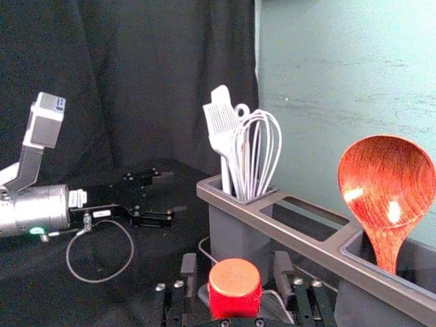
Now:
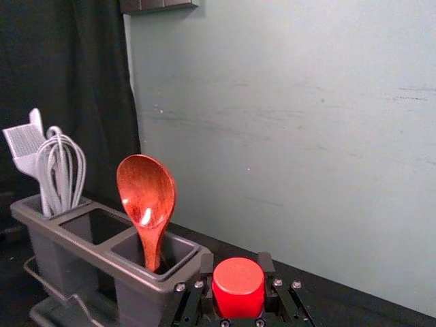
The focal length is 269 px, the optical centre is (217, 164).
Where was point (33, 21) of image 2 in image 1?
[176, 13]
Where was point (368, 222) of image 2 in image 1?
out of view
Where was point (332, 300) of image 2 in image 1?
out of view
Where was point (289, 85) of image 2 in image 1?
out of view
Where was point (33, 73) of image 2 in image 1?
[171, 63]
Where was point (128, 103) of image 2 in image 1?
[251, 90]
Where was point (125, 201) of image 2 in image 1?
[345, 191]
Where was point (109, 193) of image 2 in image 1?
hidden
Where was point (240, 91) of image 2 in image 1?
[392, 73]
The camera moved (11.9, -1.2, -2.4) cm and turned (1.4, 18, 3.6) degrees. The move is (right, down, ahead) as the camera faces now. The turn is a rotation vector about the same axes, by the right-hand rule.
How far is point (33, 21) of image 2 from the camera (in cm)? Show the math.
Match in image 1: (176, 13)
Lens distortion: small
Corrected for the turn = (176, 13) rotated by (-1.4, -18, -3.6) degrees = (73, 11)
Parallax in x = 73 - 33 = 40 px
Pixels from centre = 73 - 217 = -144 px
Depth = (focal length · move right - pixels from centre · move ahead) / parallax = (269 · 11.9 - (-144) · (-2.4)) / 40 = (3201.1 - 345.6) / 40 = 2855.5 / 40 = 71.4 cm
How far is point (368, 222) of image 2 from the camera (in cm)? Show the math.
Match in image 1: out of view, so can't triangulate
Depth ≈ 66.2 cm
